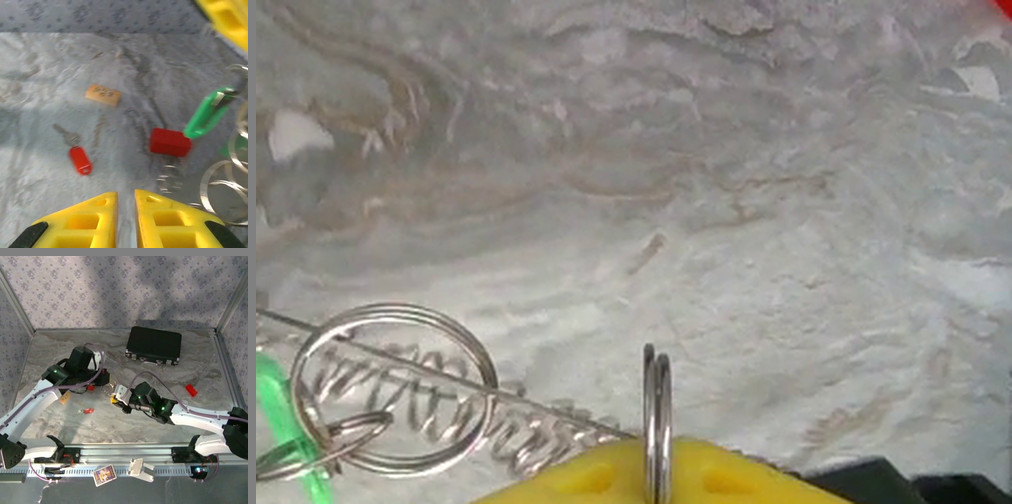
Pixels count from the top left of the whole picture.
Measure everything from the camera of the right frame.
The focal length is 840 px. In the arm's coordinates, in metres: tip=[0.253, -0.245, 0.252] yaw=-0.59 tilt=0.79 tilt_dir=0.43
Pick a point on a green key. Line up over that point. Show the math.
Green key: pixel (287, 425)
Where the gripper would land: (340, 391)
Error right in the image ≈ -0.017 m
Error up in the image ≈ -0.011 m
Image right, in the arm's axes = (cos(yaw), sin(yaw)) = (cos(-0.59), sin(-0.59)) = (0.831, -0.556)
Image up, in the arm's axes = (-sin(yaw), cos(yaw)) = (0.556, 0.831)
Move = error right × image right + error up × image up = -0.017 × (0.831, -0.556) + (-0.011) × (0.556, 0.831) = (-0.020, 0.000) m
Goal = tip + move = (0.253, -0.245) + (-0.020, 0.000) = (0.233, -0.245) m
Length of the move = √((-0.020)² + 0.000²) = 0.02000 m
Lined up before the move (within 0.02 m)? 0.02000 ≥ 0.02, so no
